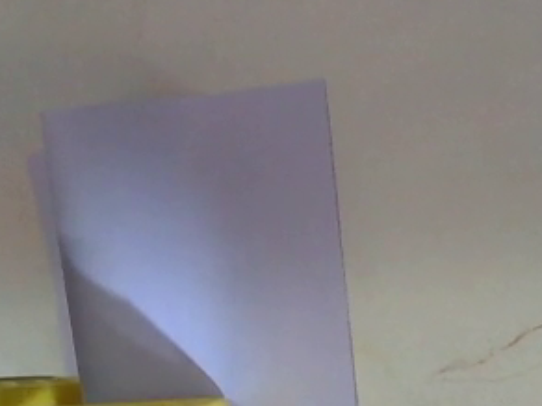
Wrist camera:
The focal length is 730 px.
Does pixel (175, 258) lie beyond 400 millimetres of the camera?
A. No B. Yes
A
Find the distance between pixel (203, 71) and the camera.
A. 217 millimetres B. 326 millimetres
A
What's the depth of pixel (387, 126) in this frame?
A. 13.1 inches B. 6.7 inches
B
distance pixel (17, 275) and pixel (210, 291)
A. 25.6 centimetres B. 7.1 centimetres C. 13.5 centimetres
C
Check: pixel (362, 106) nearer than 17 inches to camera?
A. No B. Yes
B
